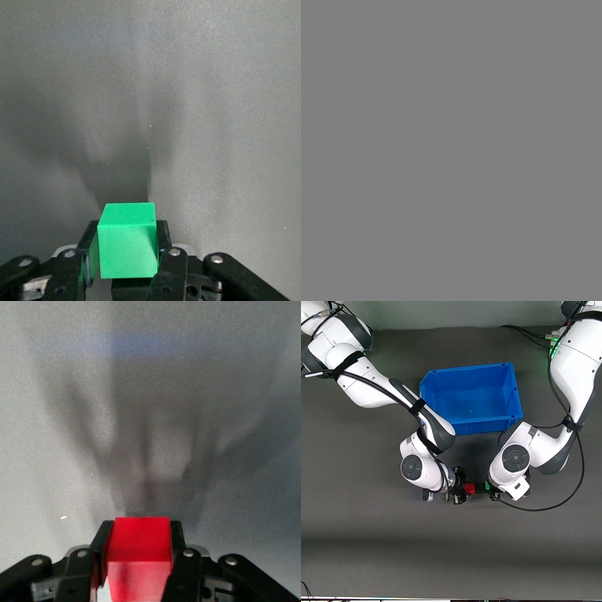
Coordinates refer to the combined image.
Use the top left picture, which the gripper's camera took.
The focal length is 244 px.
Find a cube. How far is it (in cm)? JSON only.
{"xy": [128, 239], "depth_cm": 13.6}
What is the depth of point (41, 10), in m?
0.166
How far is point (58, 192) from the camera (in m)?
0.197
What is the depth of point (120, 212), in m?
0.152
